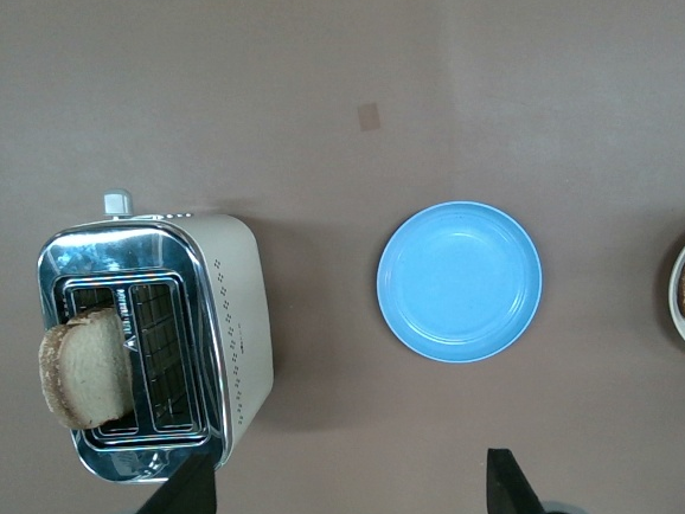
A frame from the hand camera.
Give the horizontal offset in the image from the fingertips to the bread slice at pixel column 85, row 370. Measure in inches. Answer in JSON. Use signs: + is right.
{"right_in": -9.6}
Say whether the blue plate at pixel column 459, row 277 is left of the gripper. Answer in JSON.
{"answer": false}
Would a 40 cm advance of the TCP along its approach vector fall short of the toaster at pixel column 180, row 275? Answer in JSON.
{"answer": false}
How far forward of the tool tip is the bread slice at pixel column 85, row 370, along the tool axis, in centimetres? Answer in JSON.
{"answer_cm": 22.2}
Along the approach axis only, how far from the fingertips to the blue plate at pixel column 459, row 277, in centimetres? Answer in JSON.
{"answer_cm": 40.9}
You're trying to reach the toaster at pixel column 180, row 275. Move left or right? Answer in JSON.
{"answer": "left"}
